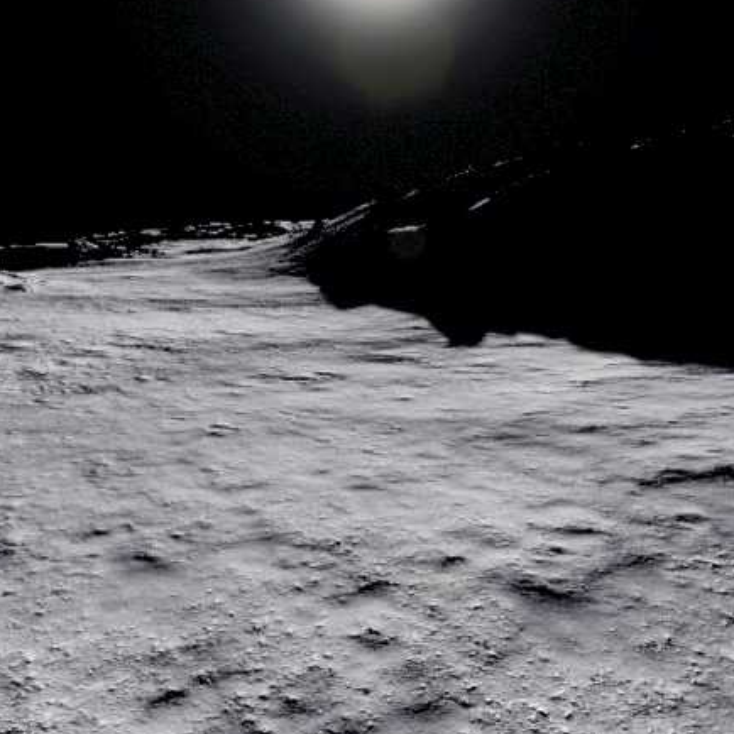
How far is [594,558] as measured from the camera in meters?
8.36

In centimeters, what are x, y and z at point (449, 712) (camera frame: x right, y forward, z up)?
(90, 593, -363)

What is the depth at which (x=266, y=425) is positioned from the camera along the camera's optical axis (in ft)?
48.7

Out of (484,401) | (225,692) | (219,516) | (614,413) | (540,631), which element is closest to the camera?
(225,692)

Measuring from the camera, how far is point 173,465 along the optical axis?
40.6 ft

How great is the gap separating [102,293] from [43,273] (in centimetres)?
4218

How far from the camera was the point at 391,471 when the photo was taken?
38.8 ft

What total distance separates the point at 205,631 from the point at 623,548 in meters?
6.28

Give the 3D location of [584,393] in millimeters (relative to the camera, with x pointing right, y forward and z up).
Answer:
(6669, 16049, -800)

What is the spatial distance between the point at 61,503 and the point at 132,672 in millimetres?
5106

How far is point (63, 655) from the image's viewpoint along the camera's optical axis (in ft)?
23.1

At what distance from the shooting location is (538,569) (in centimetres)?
820

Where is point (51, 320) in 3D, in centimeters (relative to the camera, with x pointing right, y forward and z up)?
(-1739, 3180, 268)

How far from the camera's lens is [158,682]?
6.55m

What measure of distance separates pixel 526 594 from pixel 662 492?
14.0 feet

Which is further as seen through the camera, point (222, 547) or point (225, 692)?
point (222, 547)

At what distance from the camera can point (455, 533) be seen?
366 inches

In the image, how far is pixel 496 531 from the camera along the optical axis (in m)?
9.29

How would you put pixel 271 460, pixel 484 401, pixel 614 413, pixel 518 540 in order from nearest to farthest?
pixel 518 540 → pixel 271 460 → pixel 614 413 → pixel 484 401

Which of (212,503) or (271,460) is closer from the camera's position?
(212,503)

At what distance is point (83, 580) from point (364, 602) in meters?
4.08

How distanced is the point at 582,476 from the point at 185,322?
25.6m

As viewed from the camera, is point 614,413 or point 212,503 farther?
point 614,413
